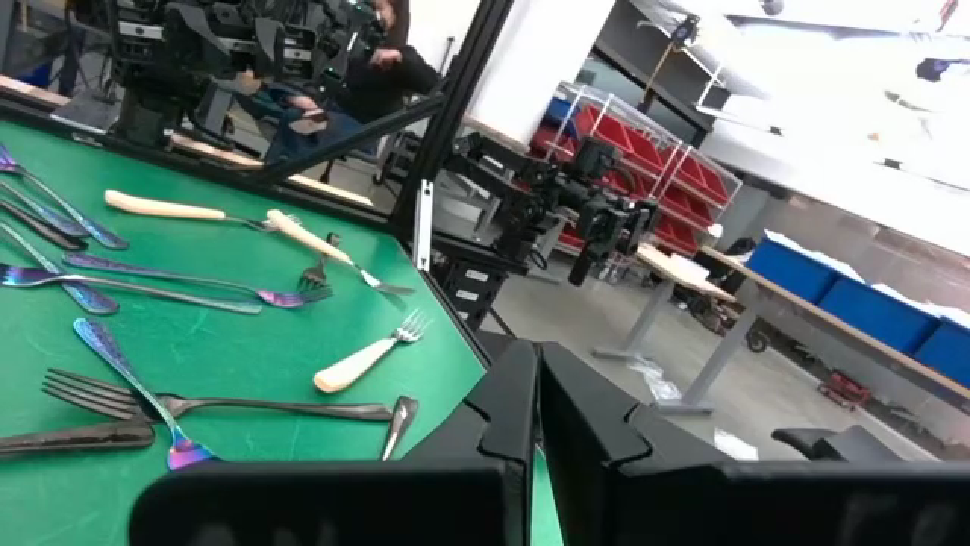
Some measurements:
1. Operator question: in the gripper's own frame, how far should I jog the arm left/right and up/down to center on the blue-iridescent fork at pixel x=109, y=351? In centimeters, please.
left by 24.9 / down by 9.2
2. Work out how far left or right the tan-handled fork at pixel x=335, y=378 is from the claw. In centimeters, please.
left by 12.9
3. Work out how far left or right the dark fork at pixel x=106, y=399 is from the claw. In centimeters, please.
left by 22.3
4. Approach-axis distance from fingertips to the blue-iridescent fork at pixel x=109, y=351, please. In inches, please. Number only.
6.8
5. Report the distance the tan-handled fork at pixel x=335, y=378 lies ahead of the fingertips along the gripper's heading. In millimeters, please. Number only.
229
